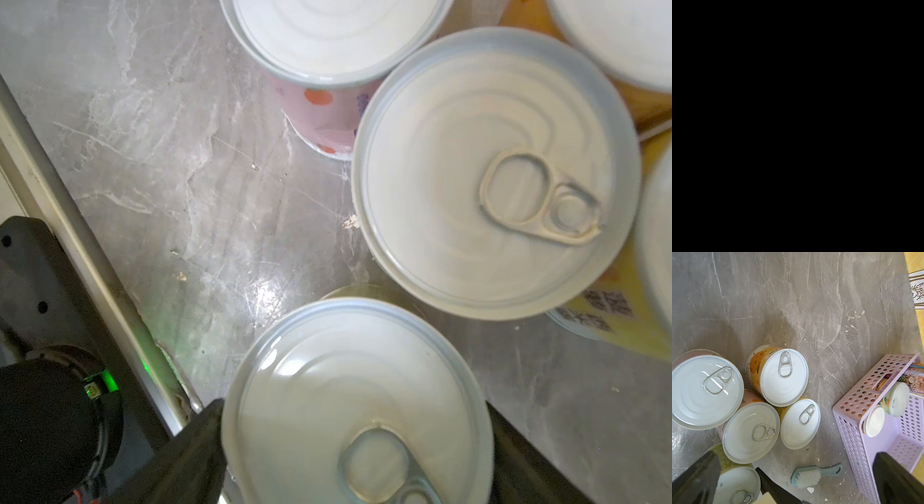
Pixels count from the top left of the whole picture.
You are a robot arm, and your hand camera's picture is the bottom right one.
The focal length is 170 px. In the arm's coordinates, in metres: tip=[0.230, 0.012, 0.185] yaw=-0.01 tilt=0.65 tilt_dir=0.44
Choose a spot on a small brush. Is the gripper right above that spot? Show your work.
Small brush: pixel (813, 475)
Going straight down, the gripper lands at: (735, 395)
Error right in the picture ≈ 0.160 m
Error up in the picture ≈ -0.219 m
Picture right, in the arm's axes = (cos(yaw), sin(yaw)) = (cos(-0.01), sin(-0.01)) = (1.000, -0.010)
Picture up, in the arm's axes = (-sin(yaw), cos(yaw)) = (0.010, 1.000)
Move = error right × picture right + error up × picture up = 0.160 × (1.000, -0.010) + (-0.219) × (0.010, 1.000) = (0.158, -0.221) m
New position = tip + move = (0.230, 0.012) + (0.158, -0.221) = (0.388, -0.209) m
Length of the move = √(0.158² + (-0.221)²) = 0.272 m
Lined up (within 0.02 m)? 0.272 ≥ 0.02, so no
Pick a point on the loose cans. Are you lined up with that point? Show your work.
Loose cans: pixel (751, 432)
Going straight down, the gripper lands at: (735, 395)
Error right in the picture ≈ 0.015 m
Error up in the picture ≈ -0.050 m
Picture right, in the arm's axes = (cos(yaw), sin(yaw)) = (cos(-0.01), sin(-0.01)) = (1.000, -0.010)
Picture up, in the arm's axes = (-sin(yaw), cos(yaw)) = (0.010, 1.000)
Move = error right × picture right + error up × picture up = 0.015 × (1.000, -0.010) + (-0.050) × (0.010, 1.000) = (0.014, -0.050) m
New position = tip + move = (0.230, 0.012) + (0.014, -0.050) = (0.244, -0.038) m
Length of the move = √(0.014² + (-0.050)²) = 0.052 m
Lined up (within 0.02 m)? 0.052 ≥ 0.02, so no
